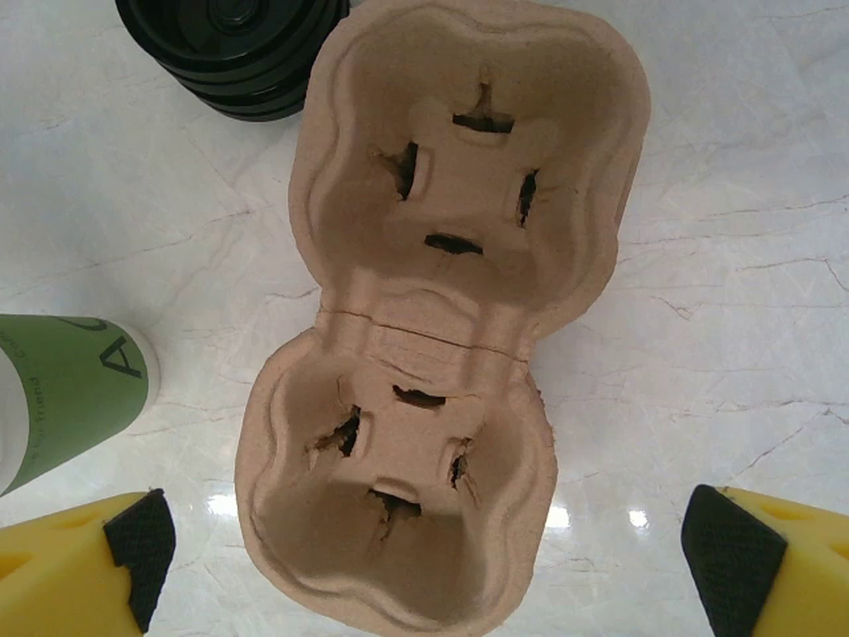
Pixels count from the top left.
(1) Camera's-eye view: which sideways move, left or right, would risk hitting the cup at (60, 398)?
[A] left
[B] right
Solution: [A] left
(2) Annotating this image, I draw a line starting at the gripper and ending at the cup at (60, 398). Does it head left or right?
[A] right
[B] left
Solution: [B] left
